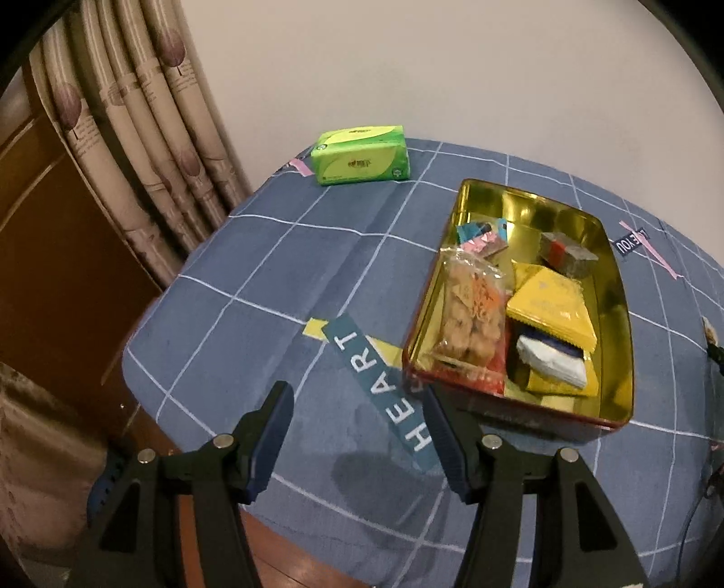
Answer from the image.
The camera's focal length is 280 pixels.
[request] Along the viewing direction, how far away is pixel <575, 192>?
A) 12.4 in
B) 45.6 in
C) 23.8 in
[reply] A
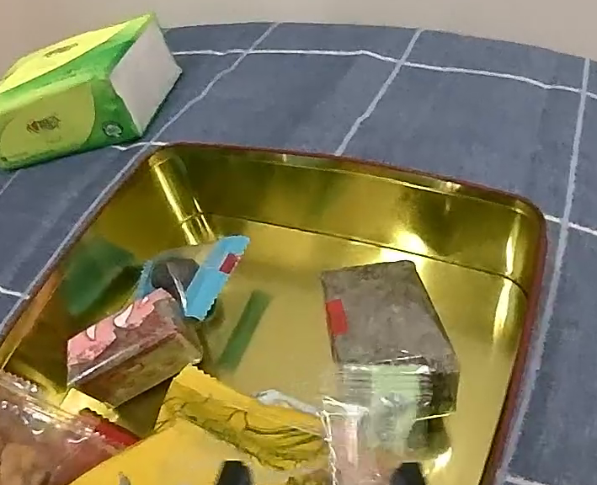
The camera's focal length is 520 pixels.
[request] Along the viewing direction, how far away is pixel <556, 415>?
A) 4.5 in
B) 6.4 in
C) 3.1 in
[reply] B
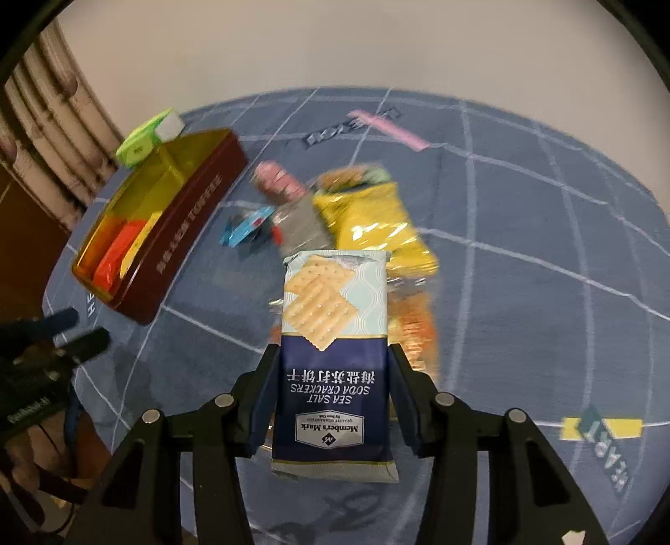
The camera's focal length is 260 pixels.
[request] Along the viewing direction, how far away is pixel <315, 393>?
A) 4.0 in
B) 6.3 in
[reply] A
